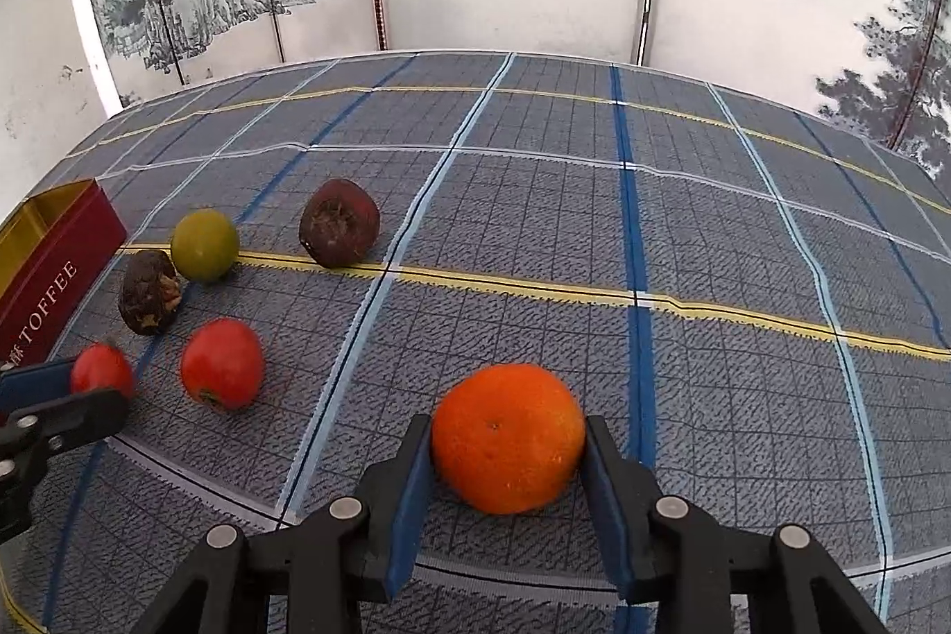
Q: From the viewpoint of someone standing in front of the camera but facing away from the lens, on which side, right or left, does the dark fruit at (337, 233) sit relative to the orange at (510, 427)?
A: left
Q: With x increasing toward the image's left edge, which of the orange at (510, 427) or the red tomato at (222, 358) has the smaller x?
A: the orange
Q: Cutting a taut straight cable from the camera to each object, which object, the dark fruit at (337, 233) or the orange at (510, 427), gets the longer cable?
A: the dark fruit
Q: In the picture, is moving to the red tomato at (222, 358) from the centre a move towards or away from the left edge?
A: towards
